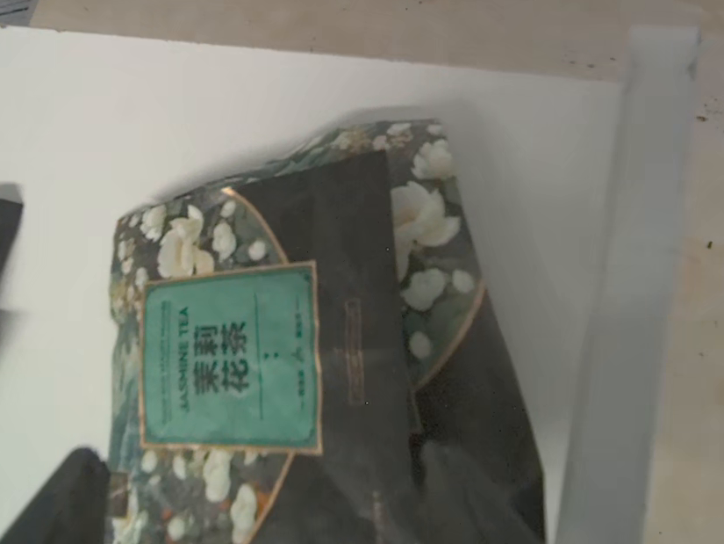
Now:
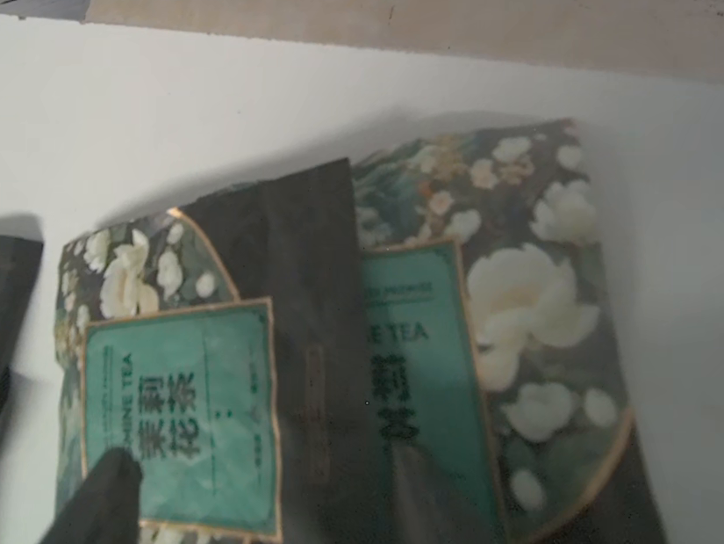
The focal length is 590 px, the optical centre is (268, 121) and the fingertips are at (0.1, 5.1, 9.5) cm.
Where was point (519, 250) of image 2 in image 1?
[405, 186]
